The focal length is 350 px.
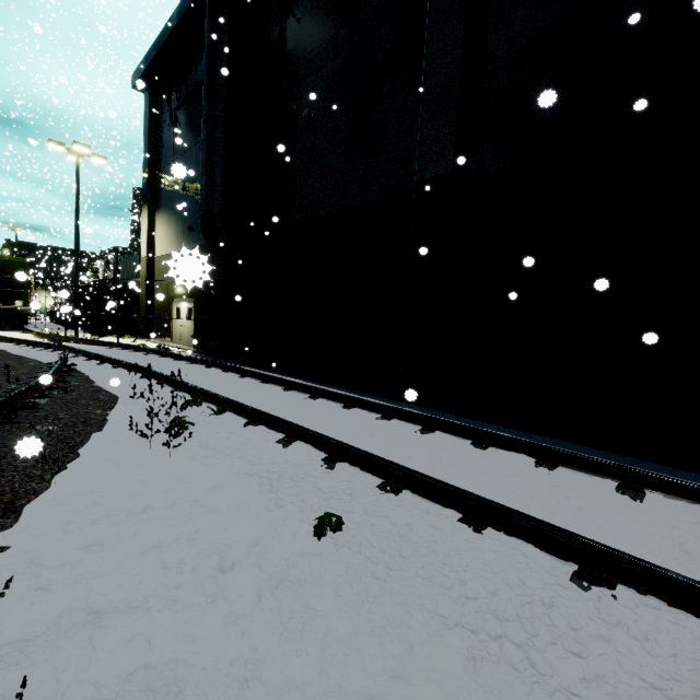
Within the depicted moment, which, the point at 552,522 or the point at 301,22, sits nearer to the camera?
the point at 552,522

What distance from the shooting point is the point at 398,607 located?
2.15m

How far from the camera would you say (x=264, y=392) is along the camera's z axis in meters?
7.65

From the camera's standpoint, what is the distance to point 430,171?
25.1 feet

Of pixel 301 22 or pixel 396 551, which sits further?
pixel 301 22

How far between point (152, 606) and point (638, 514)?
13.3 feet

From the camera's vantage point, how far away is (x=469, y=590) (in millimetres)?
2262

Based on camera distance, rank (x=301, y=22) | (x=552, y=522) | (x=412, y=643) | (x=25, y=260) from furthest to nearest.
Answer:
(x=25, y=260), (x=301, y=22), (x=552, y=522), (x=412, y=643)

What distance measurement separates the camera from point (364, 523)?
2.94 metres

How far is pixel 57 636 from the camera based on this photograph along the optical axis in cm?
182

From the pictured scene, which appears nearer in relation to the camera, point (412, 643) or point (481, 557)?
point (412, 643)

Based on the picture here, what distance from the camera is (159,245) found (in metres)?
20.8

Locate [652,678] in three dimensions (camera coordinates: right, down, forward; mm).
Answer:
(1480, 1609, 1713)

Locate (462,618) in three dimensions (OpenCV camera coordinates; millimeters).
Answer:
(662, 1585, 2066)

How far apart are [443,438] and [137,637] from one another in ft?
13.9

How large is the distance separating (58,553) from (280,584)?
157 centimetres

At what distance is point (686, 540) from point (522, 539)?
58.6 inches

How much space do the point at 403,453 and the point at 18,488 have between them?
3958 mm

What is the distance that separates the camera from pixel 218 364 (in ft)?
33.6

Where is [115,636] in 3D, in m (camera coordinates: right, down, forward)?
(-1.23, 1.50, 1.83)

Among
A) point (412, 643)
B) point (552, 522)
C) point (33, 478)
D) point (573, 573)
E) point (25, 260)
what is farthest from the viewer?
point (25, 260)

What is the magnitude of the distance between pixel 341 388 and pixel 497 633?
7.56m

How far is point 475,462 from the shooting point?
4383mm
